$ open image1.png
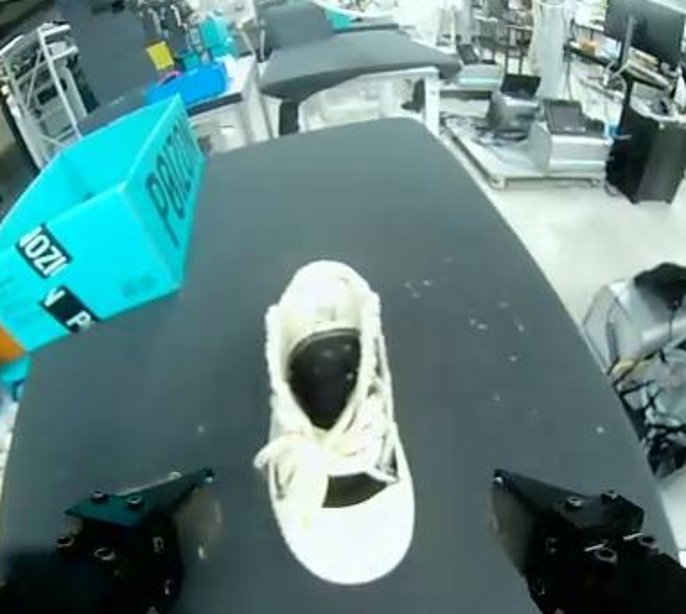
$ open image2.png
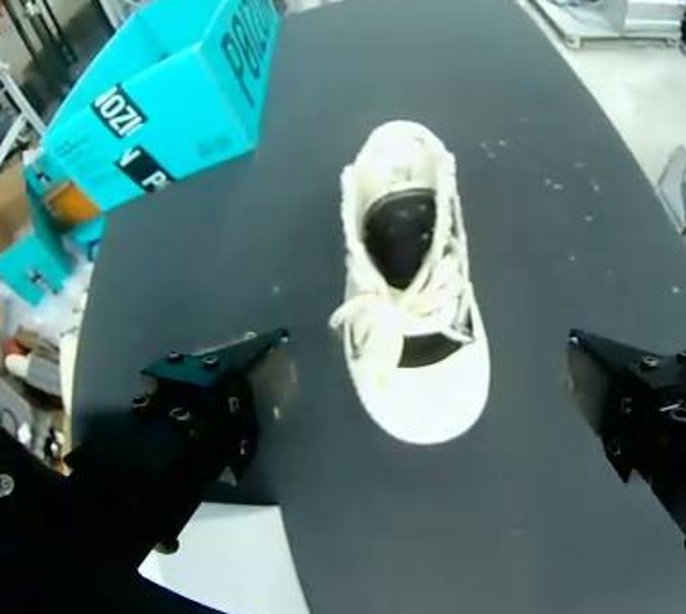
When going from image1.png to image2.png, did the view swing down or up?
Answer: down
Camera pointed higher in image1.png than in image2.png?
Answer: yes
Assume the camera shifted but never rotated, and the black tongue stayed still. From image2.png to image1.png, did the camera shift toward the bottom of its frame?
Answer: no
